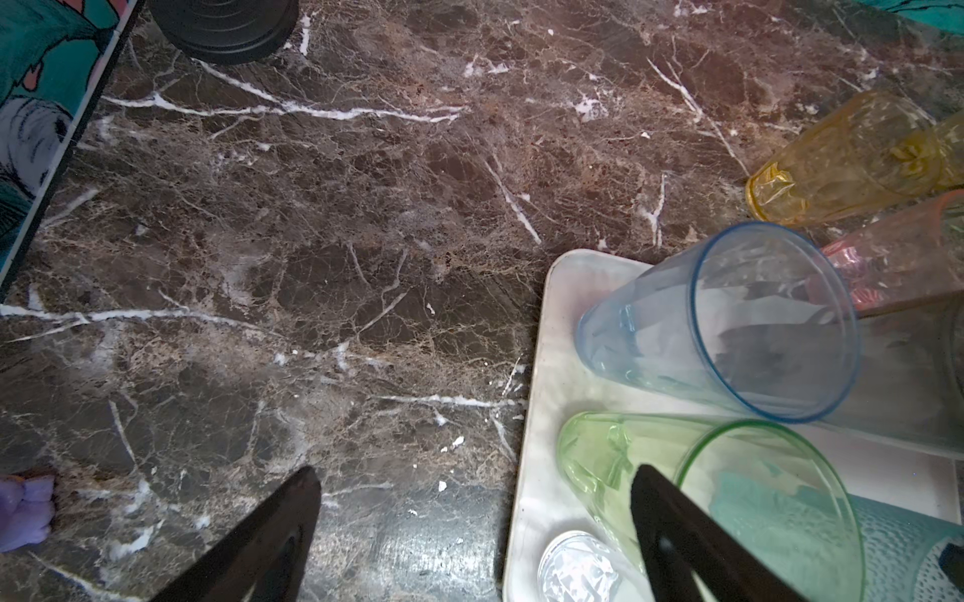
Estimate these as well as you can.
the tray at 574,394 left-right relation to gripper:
right
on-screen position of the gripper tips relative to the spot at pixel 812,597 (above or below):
above
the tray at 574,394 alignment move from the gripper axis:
8.0 centimetres to the right, 10.1 centimetres down
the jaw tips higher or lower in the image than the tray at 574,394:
lower
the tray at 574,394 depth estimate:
26.8 centimetres
